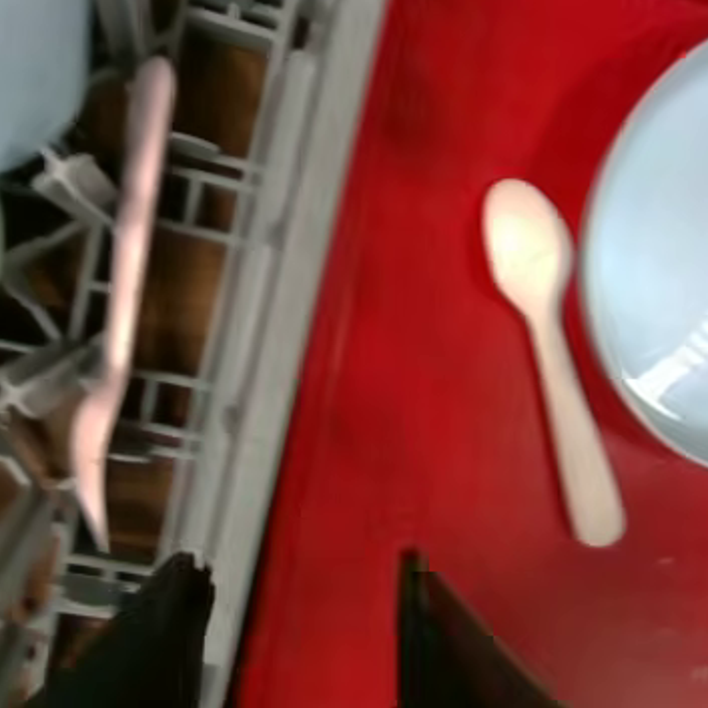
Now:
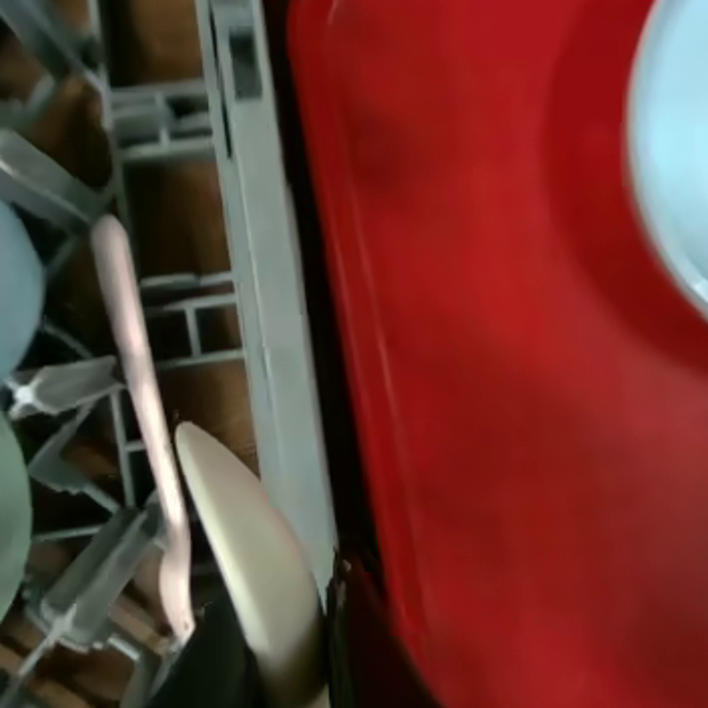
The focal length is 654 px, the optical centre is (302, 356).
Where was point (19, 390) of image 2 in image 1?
[52, 161]
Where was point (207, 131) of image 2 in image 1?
[272, 24]
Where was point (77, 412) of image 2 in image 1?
[54, 232]
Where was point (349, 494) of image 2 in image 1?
hidden
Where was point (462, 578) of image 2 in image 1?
[340, 515]
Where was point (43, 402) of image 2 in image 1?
[73, 185]
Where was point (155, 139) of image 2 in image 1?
[223, 11]
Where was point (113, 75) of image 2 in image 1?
out of view
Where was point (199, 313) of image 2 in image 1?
[204, 188]
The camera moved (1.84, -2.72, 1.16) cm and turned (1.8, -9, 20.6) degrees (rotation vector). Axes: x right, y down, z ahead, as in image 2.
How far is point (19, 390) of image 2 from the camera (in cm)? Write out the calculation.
Same point in image 1: (52, 161)
Lens distortion: small
Without the rotation = (52, 161) rotated by (-1.8, 9, -20.6) degrees = (118, 269)
Parallax in y = 269 - 390 = -121 px
Pixels from centre = 269 - 356 = -87 px
Depth = (focal length * move down - pixels from centre * move ahead) / parallax = (654 * (-2.72) - (-87) * 1.16) / (-121) = (-1778.88 - (-100.92)) / (-121) = -1677.96 / (-121) = 13.9 cm
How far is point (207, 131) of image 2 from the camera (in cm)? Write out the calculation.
Same point in image 1: (272, 24)
Lens distortion: small
Without the rotation = (272, 24) rotated by (-1.8, 9, -20.6) degrees = (263, 65)
Parallax in y = 65 - 131 = -66 px
Pixels from centre = 65 - 356 = -291 px
Depth = (focal length * move down - pixels from centre * move ahead) / parallax = (654 * (-2.72) - (-291) * 1.16) / (-66) = (-1778.88 - (-337.56)) / (-66) = -1441.32 / (-66) = 21.8 cm
